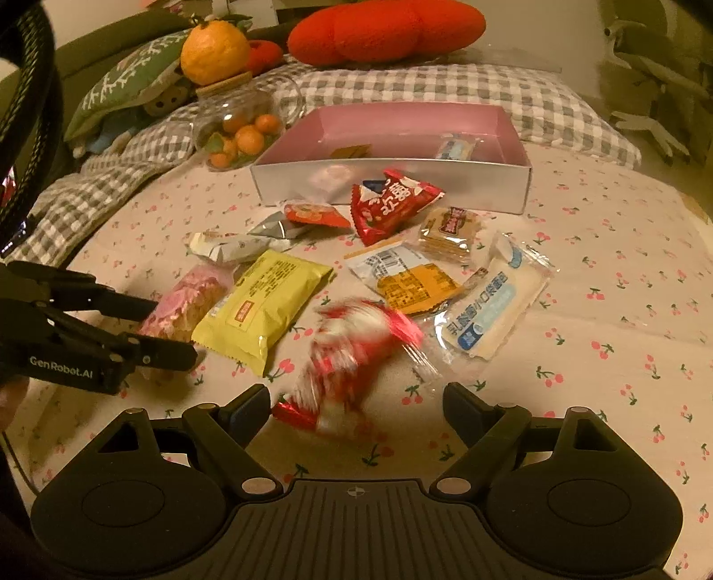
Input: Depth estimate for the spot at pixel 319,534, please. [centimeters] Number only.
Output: 4.4
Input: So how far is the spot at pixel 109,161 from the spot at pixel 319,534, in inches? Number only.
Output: 32.2
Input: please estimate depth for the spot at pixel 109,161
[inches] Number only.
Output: 21.0
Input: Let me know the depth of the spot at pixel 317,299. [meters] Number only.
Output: 0.223
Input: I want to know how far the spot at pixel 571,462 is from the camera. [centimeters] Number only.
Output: 5.6
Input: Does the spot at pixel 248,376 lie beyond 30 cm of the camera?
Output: nope
